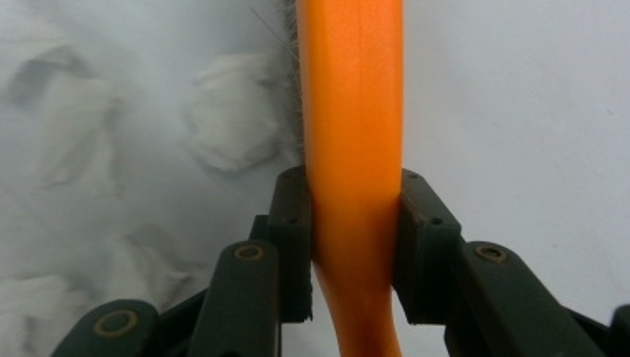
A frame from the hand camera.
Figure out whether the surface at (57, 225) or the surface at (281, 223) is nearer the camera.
The surface at (281, 223)
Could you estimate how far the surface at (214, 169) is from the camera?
~14.3 centimeters
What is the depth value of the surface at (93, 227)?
~13.5 centimeters
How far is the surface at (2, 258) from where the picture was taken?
~12.9 centimeters
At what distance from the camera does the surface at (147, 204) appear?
~13.9 centimeters
